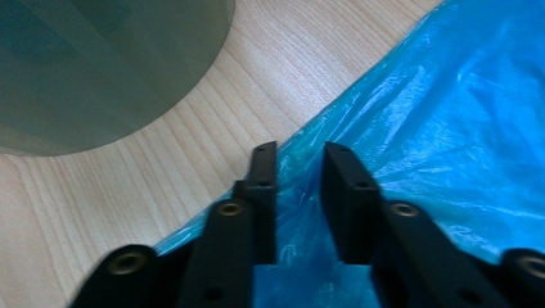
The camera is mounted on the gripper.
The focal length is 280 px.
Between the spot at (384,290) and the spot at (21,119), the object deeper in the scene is the spot at (21,119).
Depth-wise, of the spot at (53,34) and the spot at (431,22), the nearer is the spot at (53,34).
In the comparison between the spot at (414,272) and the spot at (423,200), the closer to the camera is the spot at (414,272).
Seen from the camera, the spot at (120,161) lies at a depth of 12.0 cm.
